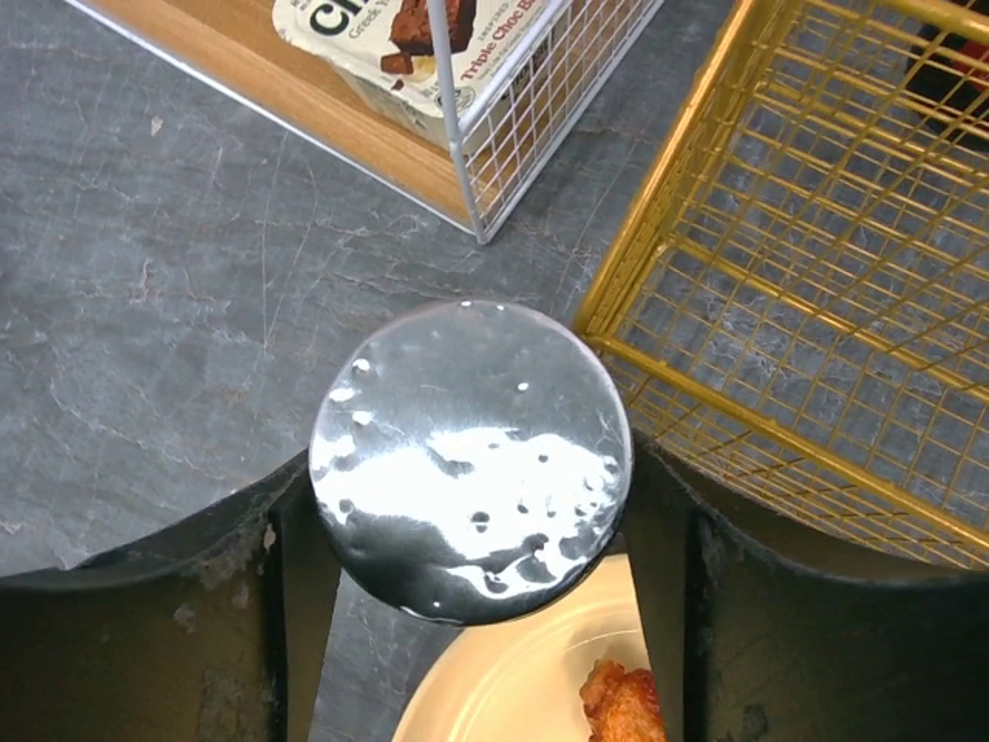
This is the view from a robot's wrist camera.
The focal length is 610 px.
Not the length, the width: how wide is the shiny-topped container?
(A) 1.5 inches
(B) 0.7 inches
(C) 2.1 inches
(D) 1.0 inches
C
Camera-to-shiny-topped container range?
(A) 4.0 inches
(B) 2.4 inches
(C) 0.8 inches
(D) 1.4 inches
A
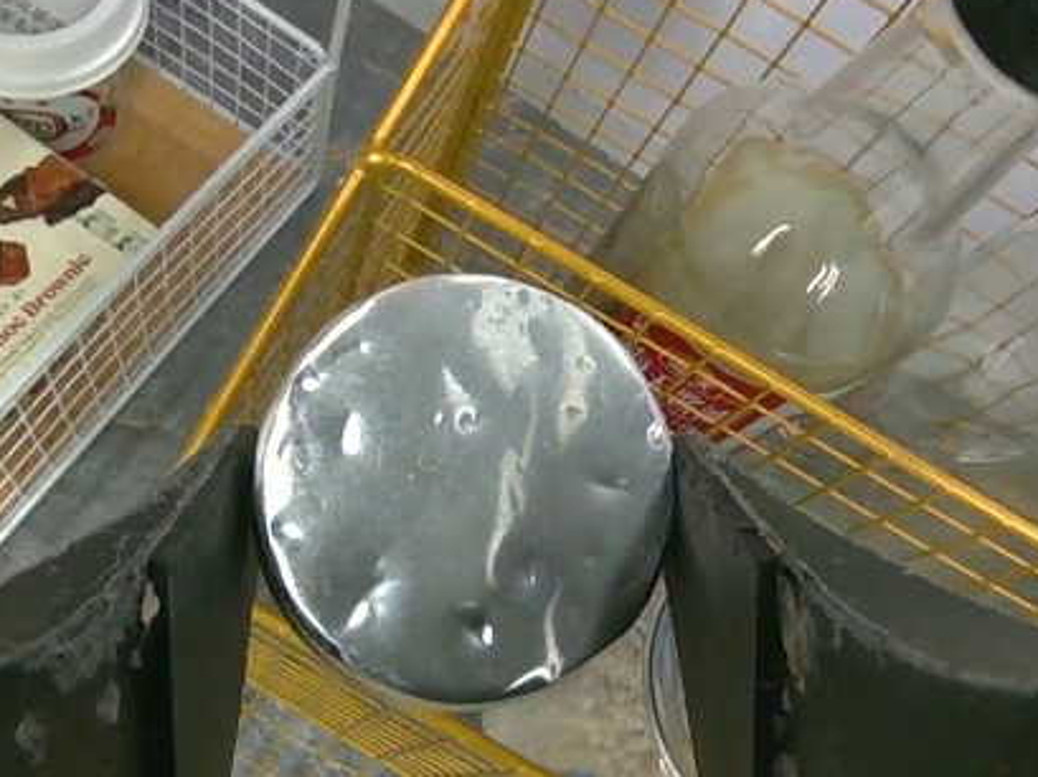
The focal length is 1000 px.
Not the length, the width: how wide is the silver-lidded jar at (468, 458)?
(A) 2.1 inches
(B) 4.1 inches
A
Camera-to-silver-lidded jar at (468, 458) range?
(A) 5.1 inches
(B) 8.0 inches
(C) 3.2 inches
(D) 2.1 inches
A
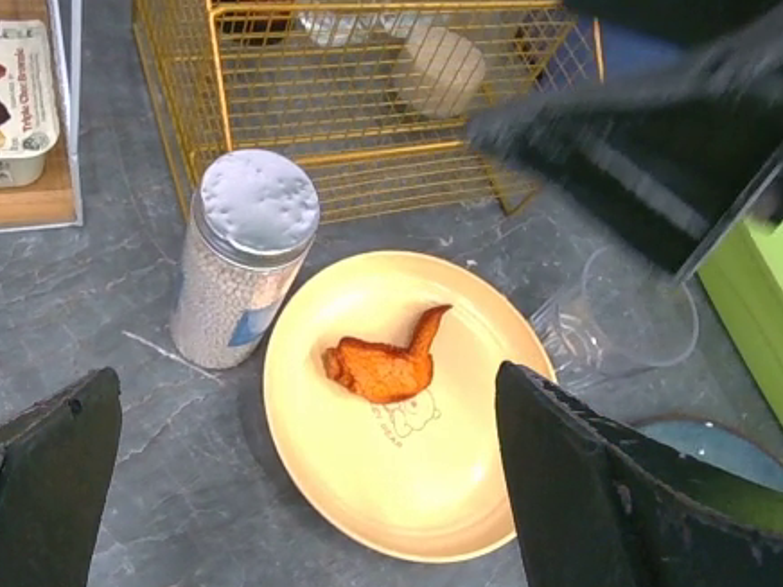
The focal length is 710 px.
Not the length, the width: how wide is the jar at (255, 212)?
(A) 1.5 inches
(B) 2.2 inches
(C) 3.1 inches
B
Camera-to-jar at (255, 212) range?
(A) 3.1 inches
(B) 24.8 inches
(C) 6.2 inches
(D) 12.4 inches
D
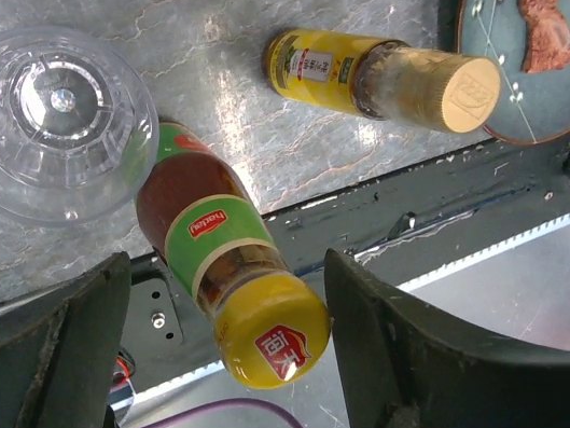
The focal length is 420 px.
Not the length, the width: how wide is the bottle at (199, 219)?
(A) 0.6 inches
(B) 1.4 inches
B
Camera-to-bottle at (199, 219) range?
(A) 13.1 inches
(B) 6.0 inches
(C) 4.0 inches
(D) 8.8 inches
B
